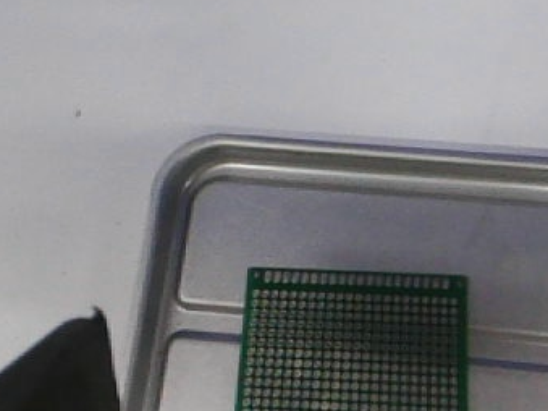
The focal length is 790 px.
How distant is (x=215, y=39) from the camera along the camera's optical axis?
24.7 centimetres

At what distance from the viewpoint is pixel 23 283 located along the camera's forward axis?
0.235 meters

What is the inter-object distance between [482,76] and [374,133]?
0.037 metres

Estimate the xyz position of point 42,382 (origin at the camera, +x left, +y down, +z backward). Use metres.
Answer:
(0.026, 0.020, -0.097)

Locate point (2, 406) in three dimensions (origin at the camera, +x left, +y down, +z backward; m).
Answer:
(0.029, 0.022, -0.092)

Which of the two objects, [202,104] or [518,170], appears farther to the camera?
[202,104]

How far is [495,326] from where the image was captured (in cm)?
21.0

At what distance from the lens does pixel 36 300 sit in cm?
23.3

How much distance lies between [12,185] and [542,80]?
0.523 ft

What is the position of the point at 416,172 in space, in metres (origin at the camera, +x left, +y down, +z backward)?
(-0.040, -0.009, -0.223)

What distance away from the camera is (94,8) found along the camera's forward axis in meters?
0.256

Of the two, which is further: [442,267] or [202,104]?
[202,104]

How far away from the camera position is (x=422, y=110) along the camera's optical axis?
232mm

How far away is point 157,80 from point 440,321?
111 mm

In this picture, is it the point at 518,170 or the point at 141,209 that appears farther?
the point at 141,209

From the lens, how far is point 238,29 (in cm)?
24.7

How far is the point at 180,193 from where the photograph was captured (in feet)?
0.755

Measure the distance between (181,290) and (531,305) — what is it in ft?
0.311

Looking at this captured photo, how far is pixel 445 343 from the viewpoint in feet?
0.687

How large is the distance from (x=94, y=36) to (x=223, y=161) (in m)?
0.061

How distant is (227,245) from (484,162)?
75 mm
